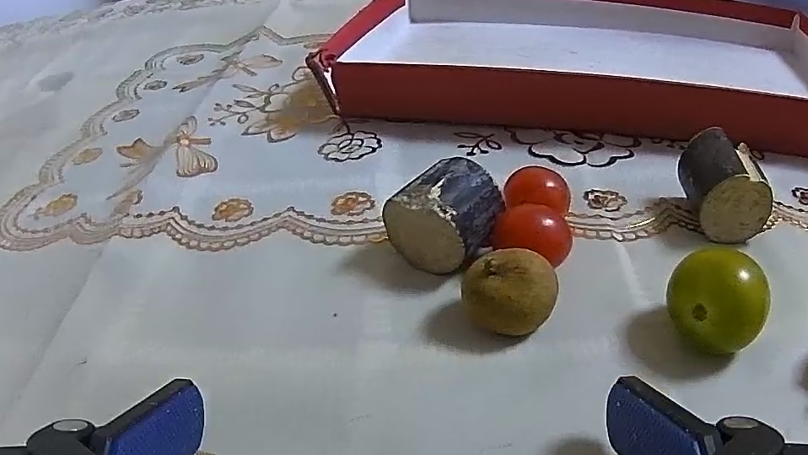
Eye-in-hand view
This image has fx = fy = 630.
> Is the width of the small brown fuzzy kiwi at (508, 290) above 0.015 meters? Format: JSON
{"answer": true}
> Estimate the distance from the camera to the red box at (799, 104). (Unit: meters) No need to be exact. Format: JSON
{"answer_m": 0.27}
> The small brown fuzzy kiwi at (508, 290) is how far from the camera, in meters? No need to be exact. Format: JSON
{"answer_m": 0.19}
